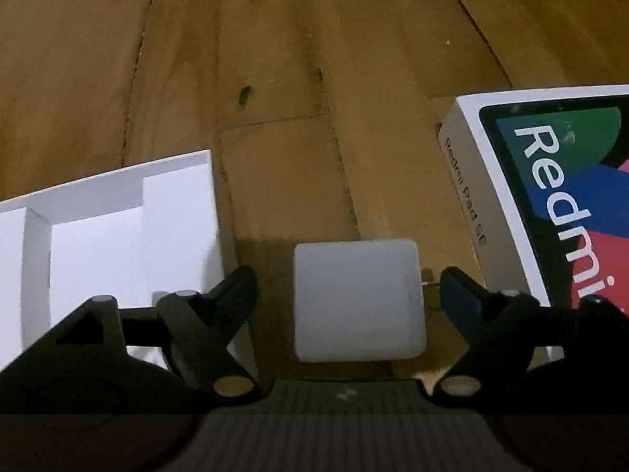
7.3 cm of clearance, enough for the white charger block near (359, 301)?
Yes
